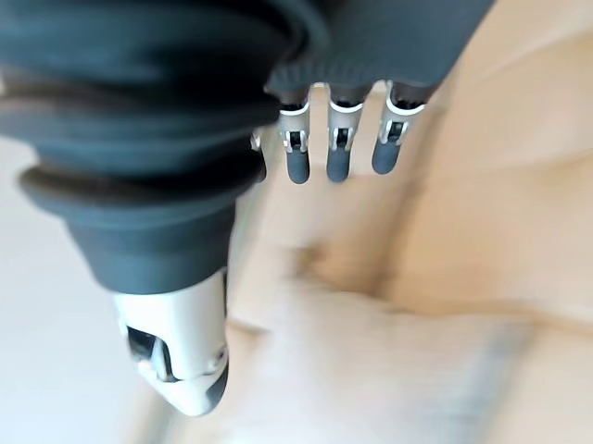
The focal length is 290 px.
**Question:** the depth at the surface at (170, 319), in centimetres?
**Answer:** Around 6.3 centimetres

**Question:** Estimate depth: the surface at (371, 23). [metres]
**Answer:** Around 0.059 metres

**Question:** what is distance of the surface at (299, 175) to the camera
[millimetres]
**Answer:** Around 172 millimetres

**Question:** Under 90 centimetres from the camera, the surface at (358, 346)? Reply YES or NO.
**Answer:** YES

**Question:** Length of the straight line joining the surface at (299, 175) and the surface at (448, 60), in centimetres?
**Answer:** Around 10.8 centimetres

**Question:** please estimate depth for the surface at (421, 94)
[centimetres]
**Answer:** Around 11.2 centimetres

